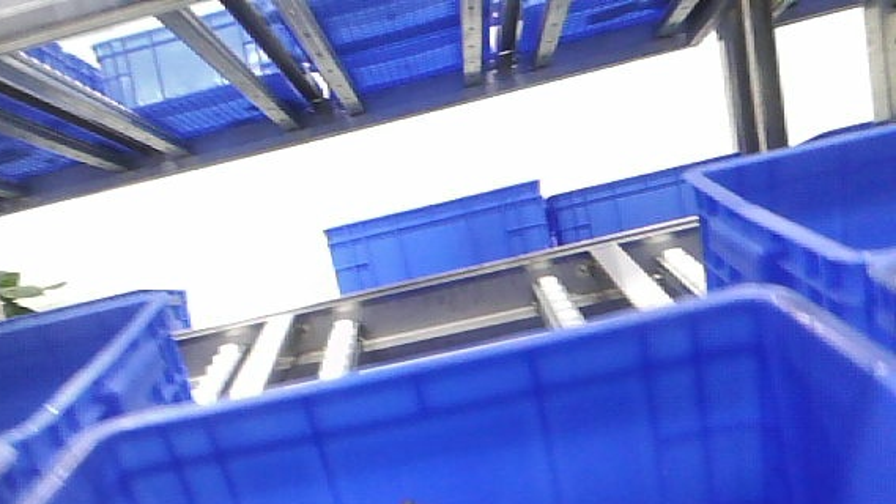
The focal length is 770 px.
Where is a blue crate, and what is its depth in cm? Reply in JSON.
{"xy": [495, 224], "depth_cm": 149.7}
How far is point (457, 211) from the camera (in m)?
1.497
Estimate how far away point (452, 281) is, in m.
1.139
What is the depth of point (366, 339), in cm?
116.5
